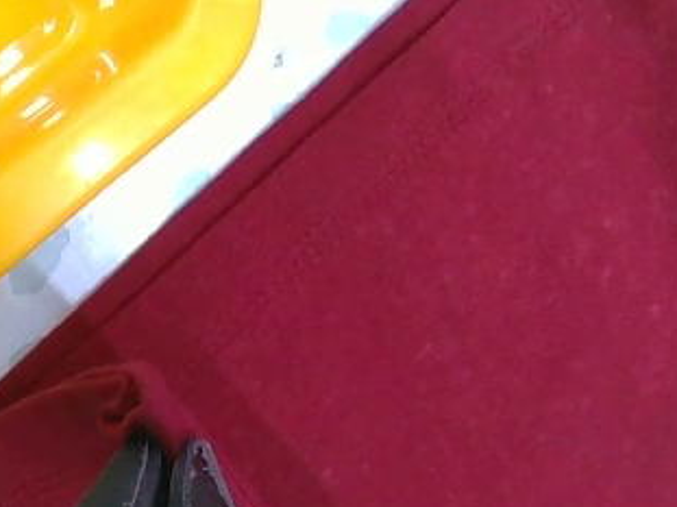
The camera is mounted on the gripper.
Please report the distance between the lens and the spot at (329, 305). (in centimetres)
20.6 cm
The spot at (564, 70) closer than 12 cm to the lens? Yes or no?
no
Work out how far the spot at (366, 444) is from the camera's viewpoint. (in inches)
8.5 in
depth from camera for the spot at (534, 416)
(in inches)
9.4 in
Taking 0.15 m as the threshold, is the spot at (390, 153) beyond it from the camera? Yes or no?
yes
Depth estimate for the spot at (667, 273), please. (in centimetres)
24.9 cm
